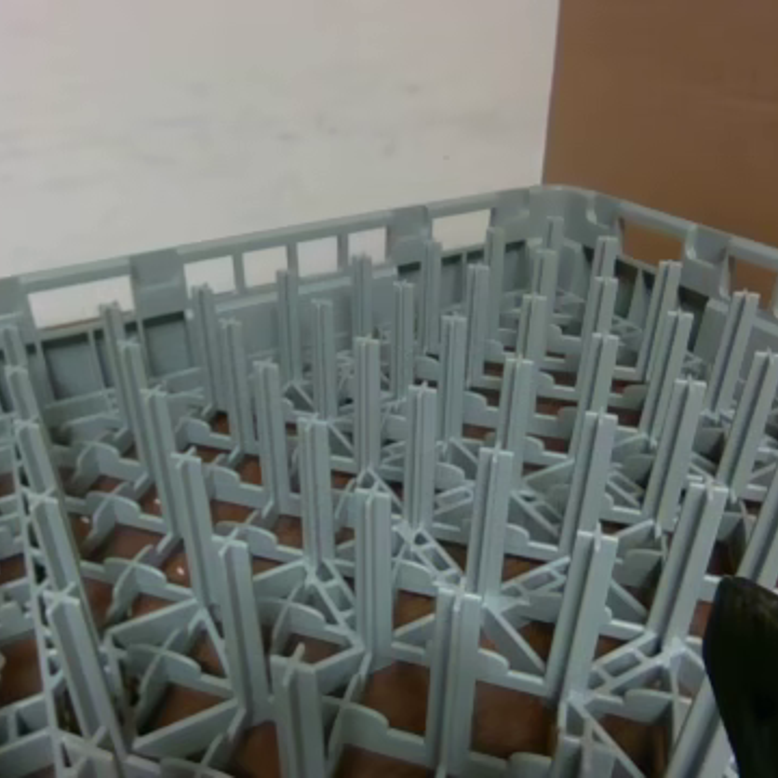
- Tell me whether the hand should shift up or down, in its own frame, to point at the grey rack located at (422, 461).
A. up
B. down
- B
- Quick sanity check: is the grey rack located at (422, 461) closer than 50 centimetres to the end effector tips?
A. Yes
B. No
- A
